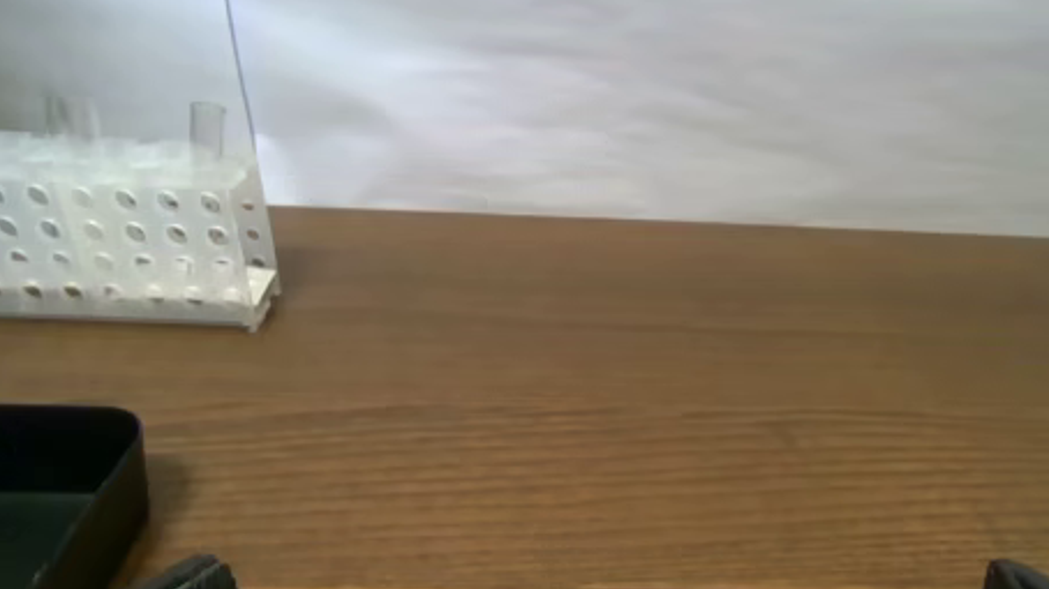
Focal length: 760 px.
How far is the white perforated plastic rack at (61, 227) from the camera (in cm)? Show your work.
Real size ≈ 10.0 cm
Edges: (70, 317), (77, 139)
Apparent size = √((77 − 70)² + (317 − 139)²) = 178 px
Distance = focal length × real size / apparent size = 760 × 10.0 / 178 = 42.7 cm
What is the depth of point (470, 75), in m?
0.56
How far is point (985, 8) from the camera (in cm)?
55.1
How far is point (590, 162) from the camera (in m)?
0.60
